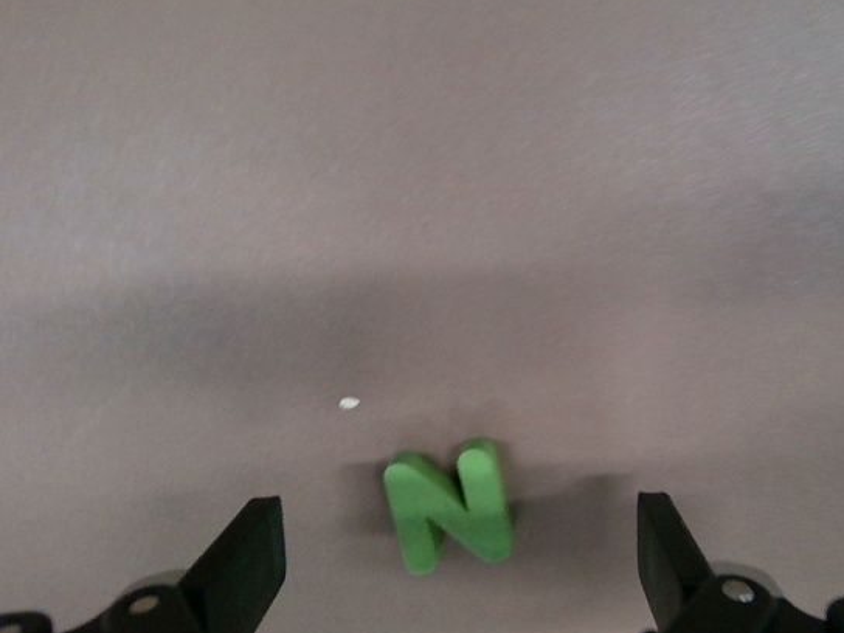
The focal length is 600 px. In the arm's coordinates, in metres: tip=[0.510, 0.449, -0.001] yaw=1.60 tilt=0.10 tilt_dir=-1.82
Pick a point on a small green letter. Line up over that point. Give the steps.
Small green letter: pixel (428, 508)
Spot straight below the gripper: (460, 504)
Offset right in the image ≈ -0.008 m
Offset up in the image ≈ -0.001 m
Image right, in the arm's axes = (cos(yaw), sin(yaw)) = (cos(1.60), sin(1.60)) = (-0.029, 1.000)
Image up, in the arm's axes = (-sin(yaw), cos(yaw)) = (-1.000, -0.029)
Move = offset right × image right + offset up × image up = -0.008 × (-0.029, 1.000) + (-0.001) × (-1.000, -0.029) = (0.001, -0.008) m
New position = tip + move = (0.510, 0.449) + (0.001, -0.008) = (0.511, 0.441) m
Distance to move = √(0.001² + (-0.008)²) = 0.008 m
Lined up before moving (within 0.02 m)? 0.008 < 0.02, so yes
